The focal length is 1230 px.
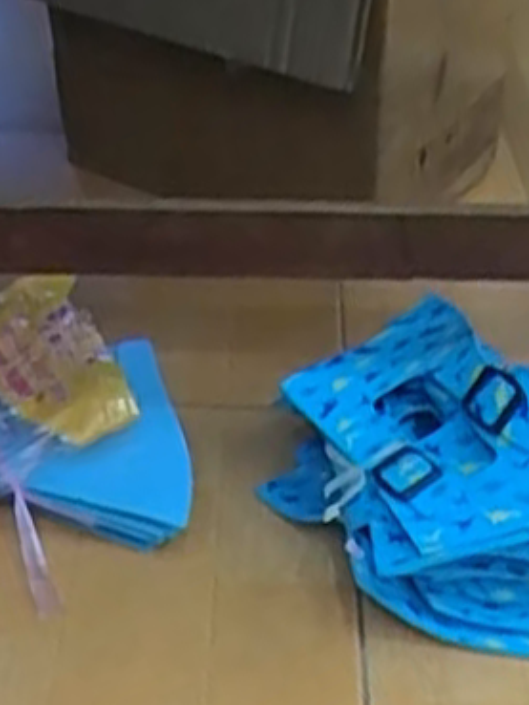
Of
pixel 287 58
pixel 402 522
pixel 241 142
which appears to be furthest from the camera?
pixel 241 142

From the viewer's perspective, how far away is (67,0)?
3.036 ft

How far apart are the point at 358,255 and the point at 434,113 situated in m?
0.306

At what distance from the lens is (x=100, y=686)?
0.600 metres

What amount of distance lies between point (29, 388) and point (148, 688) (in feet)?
0.702

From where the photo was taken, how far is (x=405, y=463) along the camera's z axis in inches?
25.15

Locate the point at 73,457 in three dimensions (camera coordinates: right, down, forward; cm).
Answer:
(-10.8, 6.0, 69.2)

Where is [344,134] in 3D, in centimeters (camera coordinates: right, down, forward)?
(5.7, -15.3, 88.3)

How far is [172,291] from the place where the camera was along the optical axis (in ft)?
2.895

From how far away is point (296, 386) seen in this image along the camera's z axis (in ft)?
2.251

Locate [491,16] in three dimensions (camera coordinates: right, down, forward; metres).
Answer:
(0.173, -0.255, 0.960)

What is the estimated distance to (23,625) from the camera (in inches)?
25.29

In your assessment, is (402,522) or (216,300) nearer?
(402,522)

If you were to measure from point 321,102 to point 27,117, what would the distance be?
35.0 centimetres

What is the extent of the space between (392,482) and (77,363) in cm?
21.8

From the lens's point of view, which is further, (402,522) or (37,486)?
(37,486)

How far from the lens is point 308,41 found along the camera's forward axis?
2.752ft

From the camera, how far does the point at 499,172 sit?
1063 mm

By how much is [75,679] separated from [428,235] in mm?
288

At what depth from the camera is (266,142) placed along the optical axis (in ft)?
3.027

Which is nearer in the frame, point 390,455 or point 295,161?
point 390,455

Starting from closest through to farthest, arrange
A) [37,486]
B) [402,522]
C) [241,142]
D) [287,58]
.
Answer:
[402,522], [37,486], [287,58], [241,142]

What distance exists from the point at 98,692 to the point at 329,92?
45.2 centimetres
